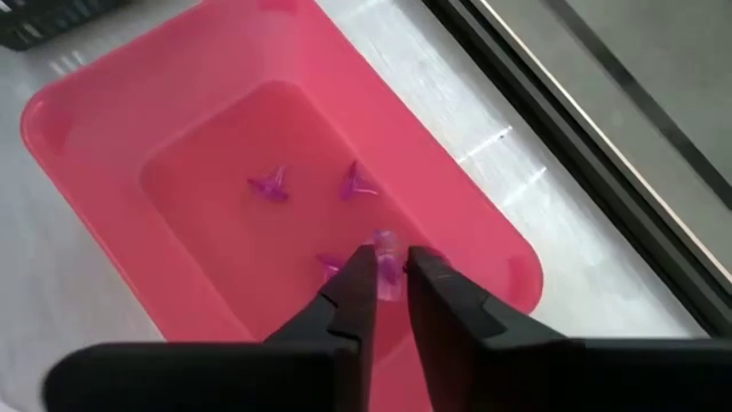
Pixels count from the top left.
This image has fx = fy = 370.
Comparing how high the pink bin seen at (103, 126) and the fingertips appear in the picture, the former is higher.
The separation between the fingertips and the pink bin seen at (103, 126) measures 14.9 centimetres.
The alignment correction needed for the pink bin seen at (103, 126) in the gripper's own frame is 12.8 centimetres to the left and 3.0 centimetres up.
